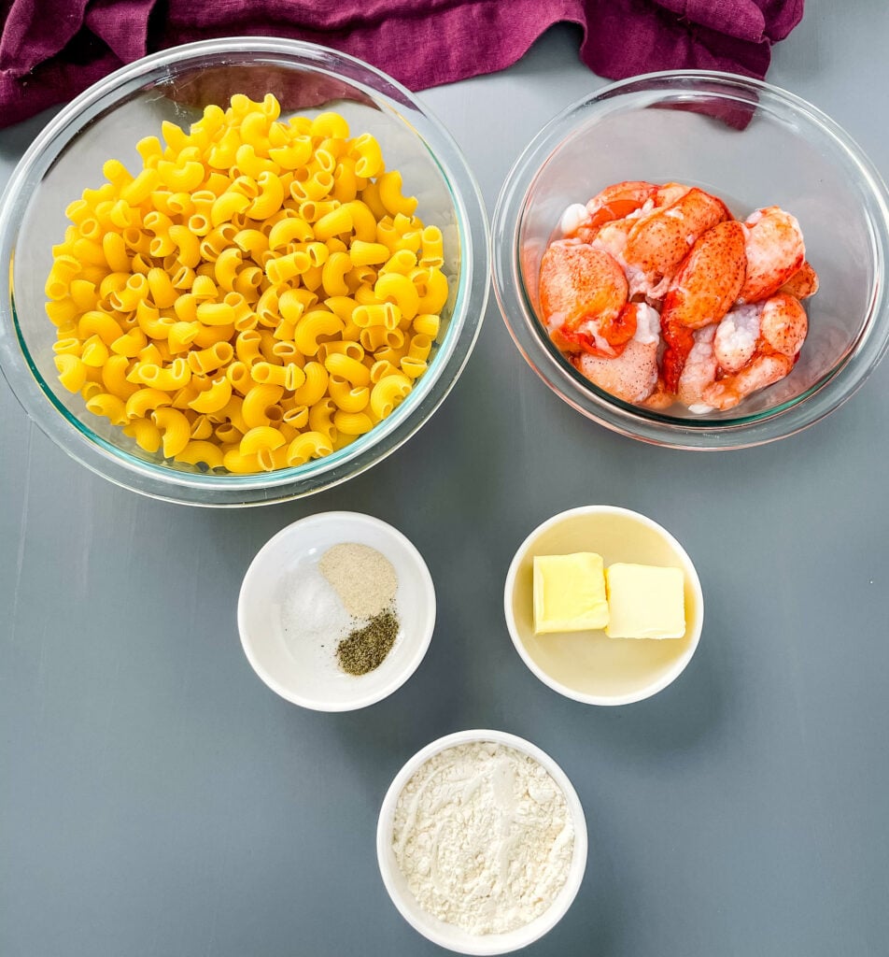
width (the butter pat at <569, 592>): 0.035 m
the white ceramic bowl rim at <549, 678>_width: 0.093 m
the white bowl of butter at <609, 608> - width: 0.093 m
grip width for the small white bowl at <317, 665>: 0.093 m
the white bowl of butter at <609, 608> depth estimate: 0.548 m
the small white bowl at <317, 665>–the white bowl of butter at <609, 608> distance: 0.137 m
